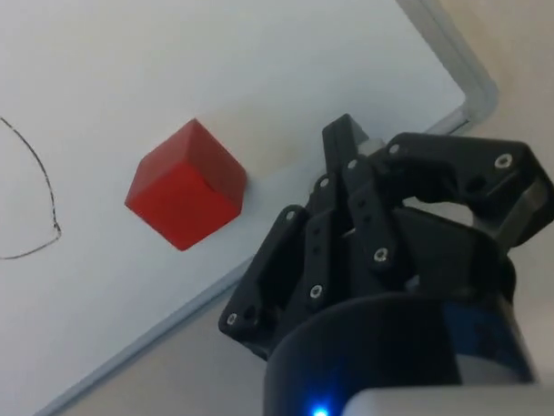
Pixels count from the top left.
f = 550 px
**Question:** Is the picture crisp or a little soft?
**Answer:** A little soft

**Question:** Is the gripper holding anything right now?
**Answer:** No, nothing

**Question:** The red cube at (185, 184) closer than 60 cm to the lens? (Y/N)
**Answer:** Y

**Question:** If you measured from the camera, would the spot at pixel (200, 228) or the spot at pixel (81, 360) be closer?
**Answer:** the spot at pixel (200, 228)

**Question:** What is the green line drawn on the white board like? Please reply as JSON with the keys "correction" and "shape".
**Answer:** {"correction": "The line is dark, not green", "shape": "curved"}

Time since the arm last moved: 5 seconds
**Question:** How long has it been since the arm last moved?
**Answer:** It has been 5 seconds since the arm last moved.

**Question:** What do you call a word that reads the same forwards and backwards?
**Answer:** A palindrome

